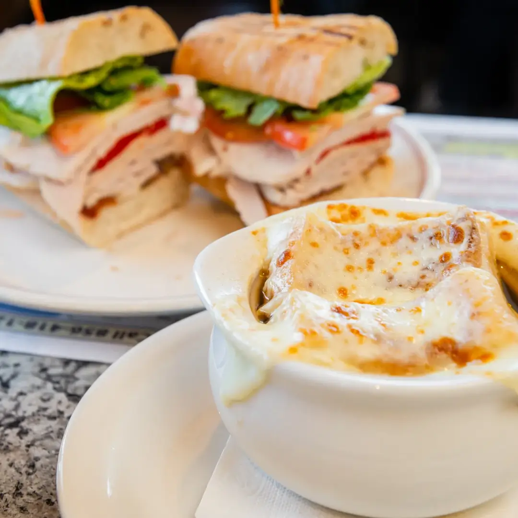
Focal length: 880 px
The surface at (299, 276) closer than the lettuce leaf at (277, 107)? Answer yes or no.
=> yes
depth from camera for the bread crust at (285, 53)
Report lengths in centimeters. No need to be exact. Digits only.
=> 43
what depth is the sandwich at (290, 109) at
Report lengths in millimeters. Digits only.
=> 445
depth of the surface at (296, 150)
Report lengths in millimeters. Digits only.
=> 427
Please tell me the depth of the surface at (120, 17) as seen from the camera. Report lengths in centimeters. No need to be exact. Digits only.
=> 46
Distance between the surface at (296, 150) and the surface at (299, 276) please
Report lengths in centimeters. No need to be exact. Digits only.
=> 17
